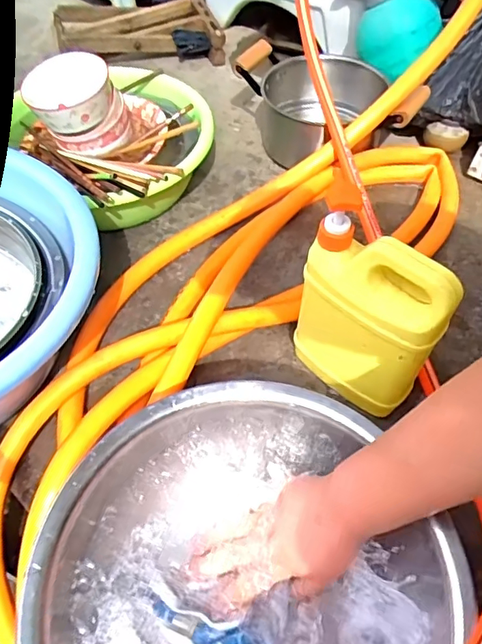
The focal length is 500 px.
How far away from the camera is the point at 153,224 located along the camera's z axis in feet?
2.55

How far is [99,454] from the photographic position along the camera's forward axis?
17.52 inches

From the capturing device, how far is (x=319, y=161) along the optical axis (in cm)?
74.9

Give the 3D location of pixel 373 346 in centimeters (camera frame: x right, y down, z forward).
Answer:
(13.0, 2.4, 48.8)

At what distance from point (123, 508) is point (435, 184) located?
0.65 meters

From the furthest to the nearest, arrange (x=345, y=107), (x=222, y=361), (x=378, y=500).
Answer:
(x=345, y=107), (x=222, y=361), (x=378, y=500)

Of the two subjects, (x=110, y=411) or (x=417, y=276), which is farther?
(x=110, y=411)

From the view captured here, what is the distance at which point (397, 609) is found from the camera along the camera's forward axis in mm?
416

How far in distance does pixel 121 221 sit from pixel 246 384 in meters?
0.37

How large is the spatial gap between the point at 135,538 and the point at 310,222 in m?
0.52

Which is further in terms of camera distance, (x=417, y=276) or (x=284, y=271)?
(x=284, y=271)

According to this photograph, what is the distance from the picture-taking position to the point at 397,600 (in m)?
0.42

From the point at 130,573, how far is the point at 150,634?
5.2cm

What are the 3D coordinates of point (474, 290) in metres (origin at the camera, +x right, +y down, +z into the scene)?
(0.327, -0.043, 0.698)

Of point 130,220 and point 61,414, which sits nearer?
point 61,414

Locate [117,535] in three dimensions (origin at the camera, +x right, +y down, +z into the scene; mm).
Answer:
(-115, 198, 462)

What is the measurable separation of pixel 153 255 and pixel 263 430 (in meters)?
0.32

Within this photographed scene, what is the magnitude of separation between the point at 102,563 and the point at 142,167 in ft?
1.63

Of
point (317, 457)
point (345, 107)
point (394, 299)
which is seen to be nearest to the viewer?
point (394, 299)

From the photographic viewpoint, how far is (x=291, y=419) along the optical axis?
49.4cm

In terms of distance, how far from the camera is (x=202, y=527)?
18.74 inches

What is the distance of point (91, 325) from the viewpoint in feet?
2.13

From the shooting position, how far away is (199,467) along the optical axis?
495 millimetres
